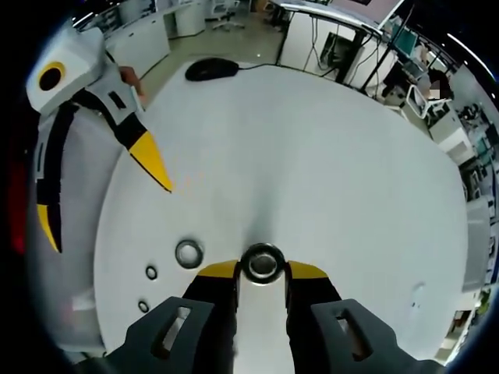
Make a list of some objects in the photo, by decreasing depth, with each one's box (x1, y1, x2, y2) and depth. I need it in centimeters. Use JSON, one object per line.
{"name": "black computer mouse", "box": [185, 58, 239, 82], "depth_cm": 24.6}
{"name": "small black ring", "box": [175, 239, 203, 270], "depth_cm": 16.4}
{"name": "small black ring", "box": [240, 243, 286, 284], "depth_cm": 12.7}

